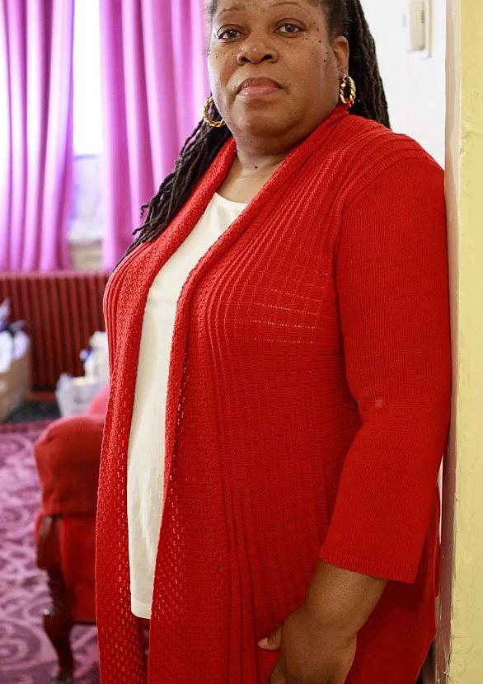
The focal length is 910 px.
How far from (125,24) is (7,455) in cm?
223

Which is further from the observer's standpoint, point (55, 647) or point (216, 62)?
point (55, 647)

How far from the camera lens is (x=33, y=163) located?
4.70 m

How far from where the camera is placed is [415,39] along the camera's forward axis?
1715 mm

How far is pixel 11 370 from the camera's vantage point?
4578 mm

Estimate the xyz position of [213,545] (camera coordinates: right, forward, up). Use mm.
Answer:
(-31, 1000, -224)

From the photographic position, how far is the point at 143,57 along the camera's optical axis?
15.2 ft

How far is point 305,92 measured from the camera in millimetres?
1035

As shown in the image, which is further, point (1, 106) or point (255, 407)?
point (1, 106)

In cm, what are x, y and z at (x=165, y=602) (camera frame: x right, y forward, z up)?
(-9, 102, -29)

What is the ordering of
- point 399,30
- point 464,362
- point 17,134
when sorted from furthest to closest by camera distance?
point 17,134 > point 399,30 > point 464,362

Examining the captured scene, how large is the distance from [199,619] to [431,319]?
43cm

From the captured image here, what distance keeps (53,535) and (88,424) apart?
0.88 feet

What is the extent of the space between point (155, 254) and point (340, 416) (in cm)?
30

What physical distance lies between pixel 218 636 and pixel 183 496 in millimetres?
162

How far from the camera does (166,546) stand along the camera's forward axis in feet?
3.36

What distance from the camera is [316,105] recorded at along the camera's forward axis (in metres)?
1.05

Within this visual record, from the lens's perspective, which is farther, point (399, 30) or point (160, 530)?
point (399, 30)

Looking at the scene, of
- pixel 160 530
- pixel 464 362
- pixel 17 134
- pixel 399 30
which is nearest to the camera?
pixel 464 362

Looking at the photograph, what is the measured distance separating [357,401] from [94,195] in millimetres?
4177

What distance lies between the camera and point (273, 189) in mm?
1003

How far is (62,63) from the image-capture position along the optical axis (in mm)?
4623

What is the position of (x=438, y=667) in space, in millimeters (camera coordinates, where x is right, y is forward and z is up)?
(219, 1007, -362)
